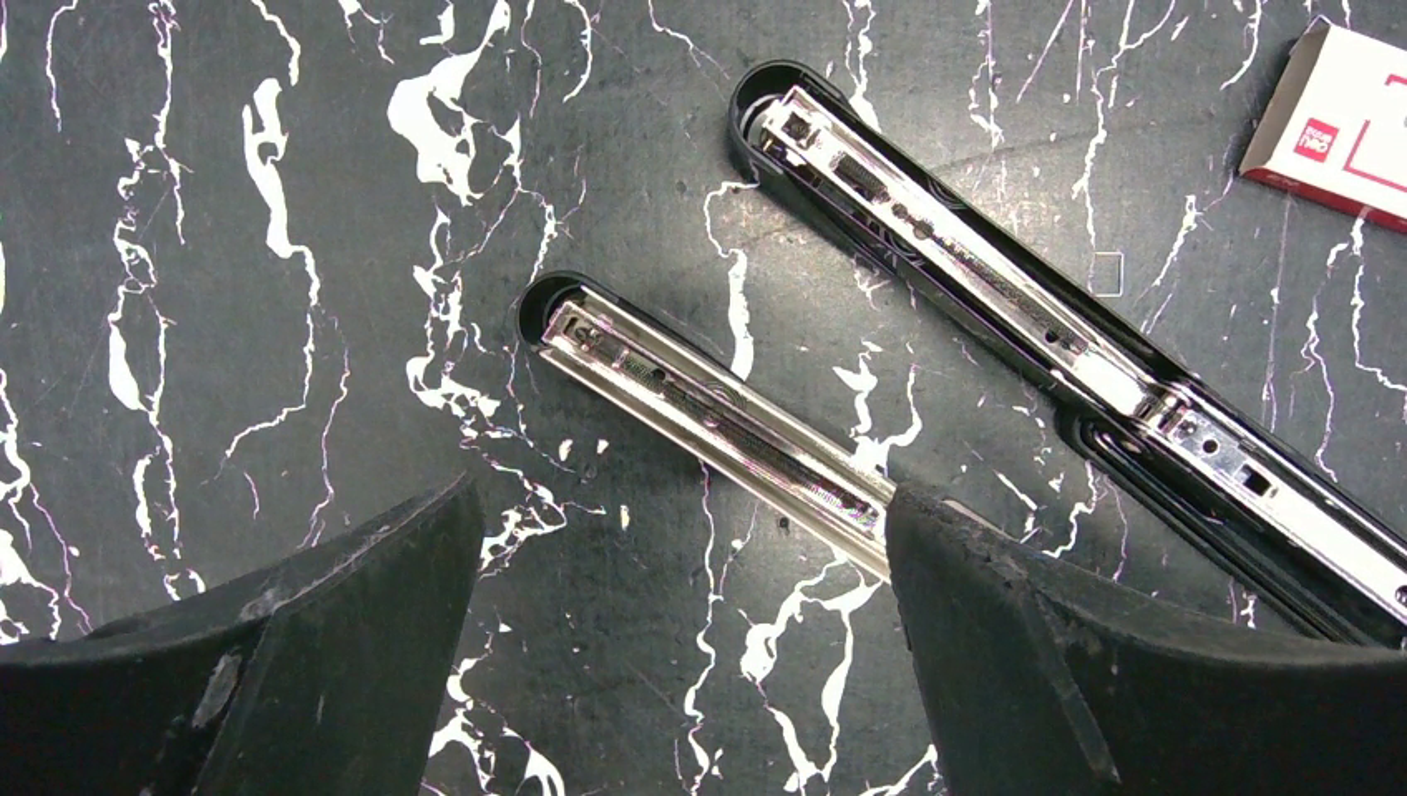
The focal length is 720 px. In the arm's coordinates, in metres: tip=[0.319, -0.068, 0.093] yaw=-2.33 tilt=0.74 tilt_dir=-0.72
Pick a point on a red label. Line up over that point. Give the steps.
Red label: pixel (1316, 140)
Spot straight below the gripper: (687, 440)
Gap right in the picture ≈ 0.171 m
Gap up in the picture ≈ 0.084 m
Picture right, in the arm's axes = (cos(yaw), sin(yaw)) = (cos(-2.33), sin(-2.33)) = (-0.688, -0.725)
Picture up, in the arm's axes = (-sin(yaw), cos(yaw)) = (0.725, -0.688)
Move = gap right × picture right + gap up × picture up = 0.171 × (-0.688, -0.725) + 0.084 × (0.725, -0.688) = (-0.057, -0.182) m
Target = tip + move = (0.319, -0.068) + (-0.057, -0.182) = (0.262, -0.250) m
Length of the move = √((-0.057)² + (-0.182)²) = 0.191 m
Lined up before moving (within 0.02 m)? 0.191 ≥ 0.02, so no
